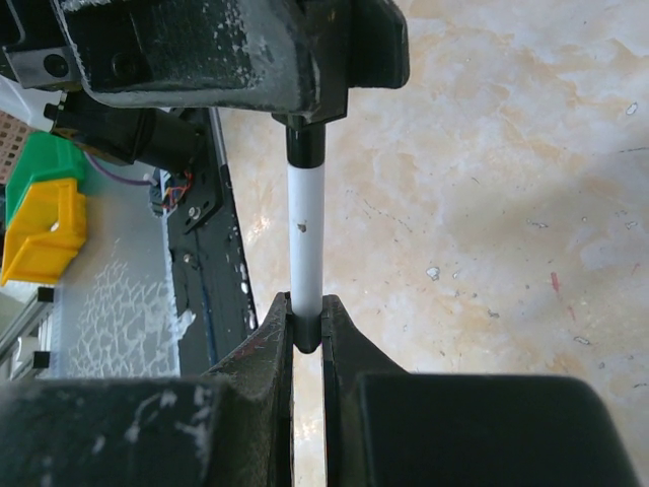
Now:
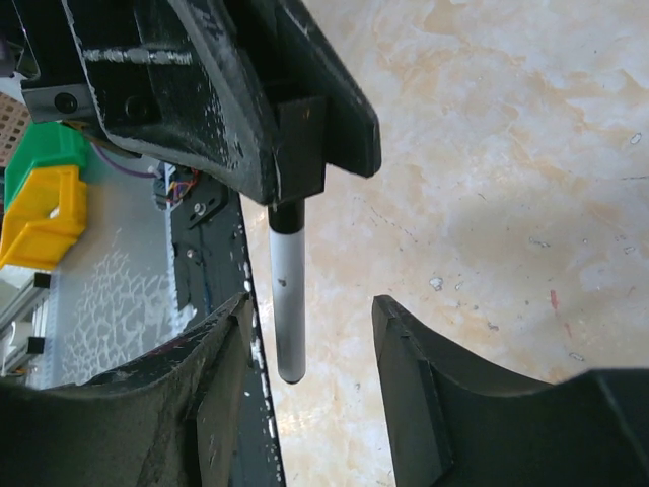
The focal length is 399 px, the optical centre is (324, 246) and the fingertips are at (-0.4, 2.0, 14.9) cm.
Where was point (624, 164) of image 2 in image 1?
[621, 137]
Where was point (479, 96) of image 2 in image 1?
[467, 79]
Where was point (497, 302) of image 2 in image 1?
[496, 288]
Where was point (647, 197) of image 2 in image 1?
[646, 168]
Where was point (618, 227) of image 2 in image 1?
[618, 202]
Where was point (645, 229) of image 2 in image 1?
[646, 202]
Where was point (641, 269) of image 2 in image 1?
[645, 244]
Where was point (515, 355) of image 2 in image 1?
[518, 342]
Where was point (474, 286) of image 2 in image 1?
[472, 273]
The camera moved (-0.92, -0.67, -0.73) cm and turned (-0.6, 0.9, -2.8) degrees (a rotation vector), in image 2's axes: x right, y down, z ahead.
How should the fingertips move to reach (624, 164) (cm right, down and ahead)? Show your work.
Match in image 1: (621, 137)
Lens distortion: small
Without the rotation = (621, 137) rotated by (0.6, -0.9, 2.8) degrees = (617, 148)
Shift in y = 148 - 164 = -16 px
Pixels from centre = 148 - 246 = -98 px
Depth = (focal length × move down - pixels from centre × move ahead) / shift = (399 × (-0.67) - (-98) × (-0.73)) / (-16) = (-267.33 - 71.54) / (-16) = -338.87 / (-16) = 21.2 cm
Right of the camera ≈ 16.2 cm
Down from the camera ≈ -4.4 cm
From the fingertips = (right, down, depth) - fingertips = (16.2, -4.4, 21.2) - (-0.4, 2.0, 14.9) = (16.6, -6.4, 6.3) cm
If I closed now, would that point be between the fingertips? no
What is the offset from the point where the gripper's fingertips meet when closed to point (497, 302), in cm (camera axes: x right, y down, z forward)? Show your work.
Match in image 1: (496, 288)
Lens distortion: small
Without the rotation = (496, 288) rotated by (0.6, -0.9, 2.8) degrees = (486, 292)
Shift in x = 486 - 497 = -11 px
Pixels from centre = 486 - 324 = 162 px
Depth = (focal length × move right - pixels from centre × move ahead) / shift = (399 × (-0.92) - 162 × (-0.73)) / (-11) = (-367.08 - (-118.26)) / (-11) = -248.82 / (-11) = 22.6 cm
Right of the camera = (x - centre x) × depth / focal length = (497 - 324) × 22.6 / 399 = 9.8 cm
Down from the camera = (y - centre y) × depth / focal length = (302 - 246) × 22.6 / 399 = 3.2 cm
From the fingertips = (right, down, depth) - fingertips = (9.8, 3.2, 22.6) - (-0.4, 2.0, 14.9) = (10.2, 1.2, 7.7) cm
If I closed now, would that point be between the fingertips? no
